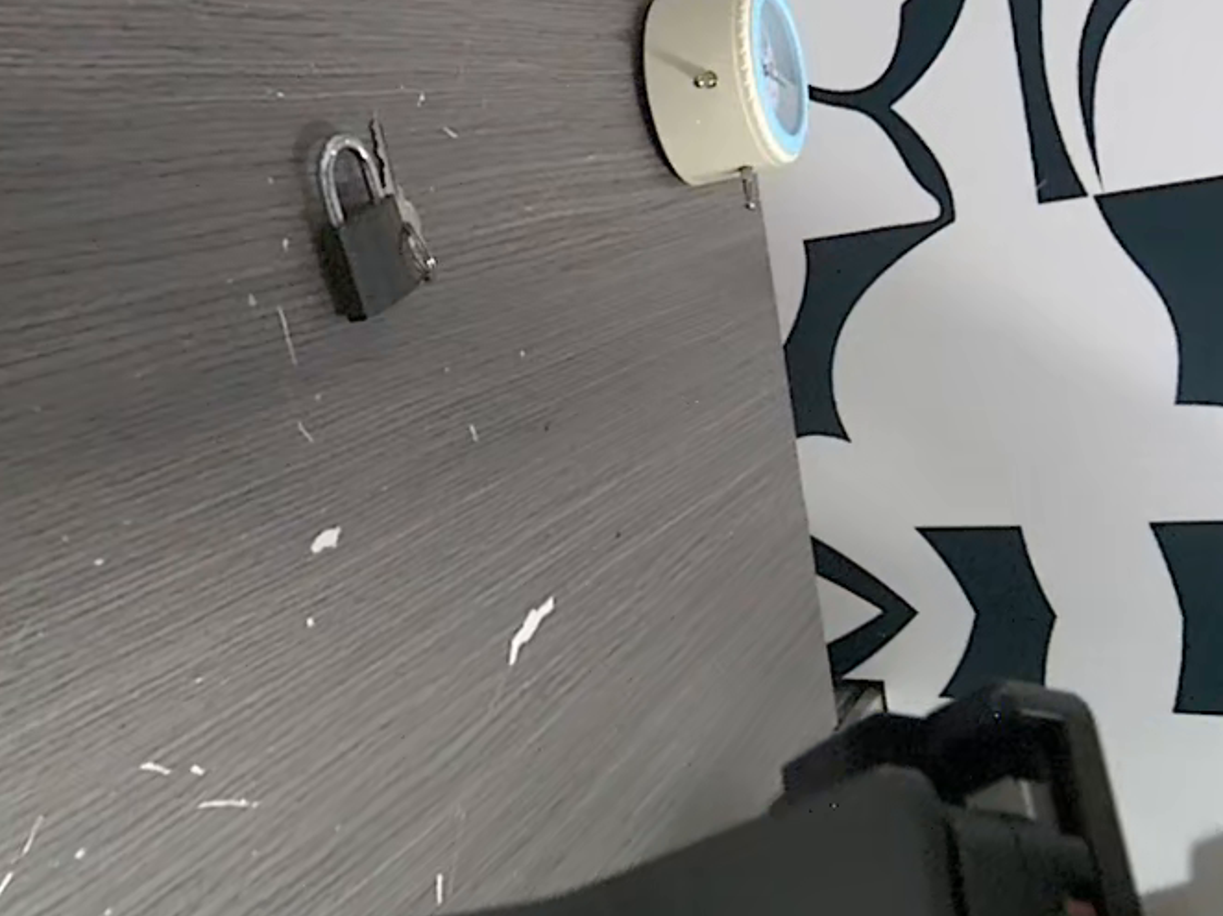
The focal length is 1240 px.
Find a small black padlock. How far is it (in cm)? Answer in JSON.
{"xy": [372, 248], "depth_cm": 37.9}
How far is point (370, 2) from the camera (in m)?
0.405
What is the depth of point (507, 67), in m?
0.472
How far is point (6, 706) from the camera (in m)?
0.274
